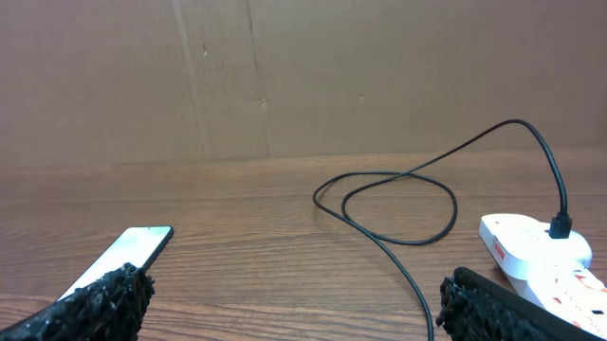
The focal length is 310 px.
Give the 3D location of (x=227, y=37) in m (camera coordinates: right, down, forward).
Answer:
(-0.136, -0.245, 0.569)

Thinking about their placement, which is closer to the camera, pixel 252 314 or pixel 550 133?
pixel 252 314

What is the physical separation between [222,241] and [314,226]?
0.126 metres

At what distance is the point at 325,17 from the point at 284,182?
0.297 metres

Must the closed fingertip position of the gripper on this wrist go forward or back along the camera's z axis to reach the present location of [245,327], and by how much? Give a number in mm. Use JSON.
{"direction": "forward", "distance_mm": 197}

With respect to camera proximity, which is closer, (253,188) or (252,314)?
(252,314)

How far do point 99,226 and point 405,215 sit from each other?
1.529 ft

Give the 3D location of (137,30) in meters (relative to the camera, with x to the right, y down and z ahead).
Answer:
(-0.312, -0.266, 0.585)

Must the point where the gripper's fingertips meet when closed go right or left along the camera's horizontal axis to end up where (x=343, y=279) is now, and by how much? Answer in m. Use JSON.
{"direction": "right", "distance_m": 0.047}

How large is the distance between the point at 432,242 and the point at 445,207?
0.265ft

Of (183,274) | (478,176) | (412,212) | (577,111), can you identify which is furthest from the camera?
(577,111)

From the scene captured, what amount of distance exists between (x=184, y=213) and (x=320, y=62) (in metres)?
0.355

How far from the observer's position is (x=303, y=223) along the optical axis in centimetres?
43.5

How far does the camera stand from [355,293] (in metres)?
0.314

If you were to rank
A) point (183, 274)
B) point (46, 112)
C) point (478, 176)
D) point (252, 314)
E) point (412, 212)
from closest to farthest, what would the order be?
point (252, 314) → point (183, 274) → point (412, 212) → point (478, 176) → point (46, 112)

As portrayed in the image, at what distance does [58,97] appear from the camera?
669mm

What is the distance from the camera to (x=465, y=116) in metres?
0.570

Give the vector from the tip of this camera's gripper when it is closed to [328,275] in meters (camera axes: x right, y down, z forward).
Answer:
(0.031, 0.083, 0.246)

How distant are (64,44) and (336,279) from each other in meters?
0.697

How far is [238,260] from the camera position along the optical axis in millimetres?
378

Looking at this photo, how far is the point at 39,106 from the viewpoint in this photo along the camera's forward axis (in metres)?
0.686

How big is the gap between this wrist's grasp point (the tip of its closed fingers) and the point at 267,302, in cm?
24.5

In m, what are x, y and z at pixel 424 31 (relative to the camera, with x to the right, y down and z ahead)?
(0.211, -0.235, 0.521)

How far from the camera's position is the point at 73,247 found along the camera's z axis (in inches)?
17.12

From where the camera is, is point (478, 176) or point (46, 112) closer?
point (478, 176)

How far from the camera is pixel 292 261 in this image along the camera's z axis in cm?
36.5

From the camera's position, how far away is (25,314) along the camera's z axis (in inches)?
13.11
